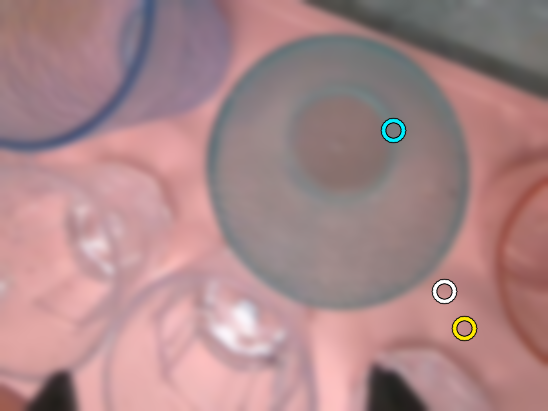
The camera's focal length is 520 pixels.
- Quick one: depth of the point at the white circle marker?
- 11.3 inches
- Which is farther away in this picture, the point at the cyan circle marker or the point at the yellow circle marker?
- The point at the yellow circle marker
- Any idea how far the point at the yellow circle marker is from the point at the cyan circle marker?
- 6.2 inches
